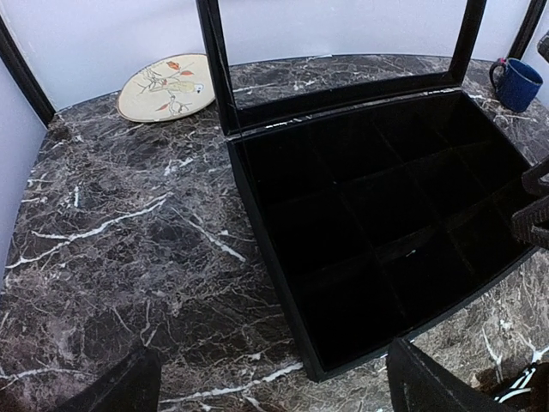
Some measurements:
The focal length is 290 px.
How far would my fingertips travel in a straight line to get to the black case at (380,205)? 23.1 cm
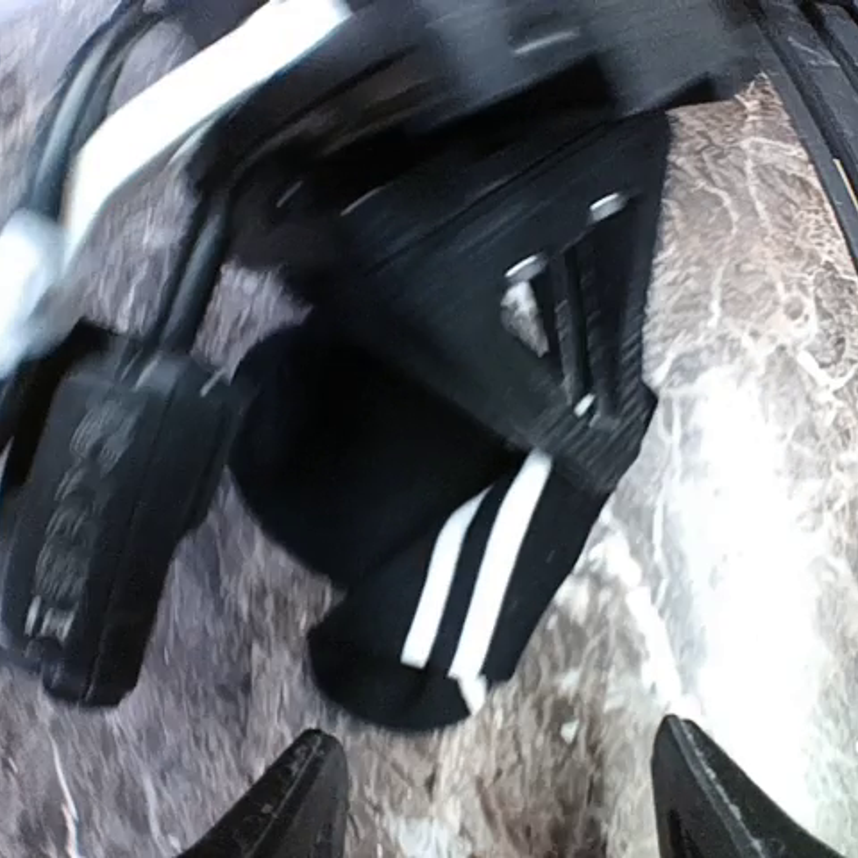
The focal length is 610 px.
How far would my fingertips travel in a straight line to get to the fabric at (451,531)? 4.8 cm
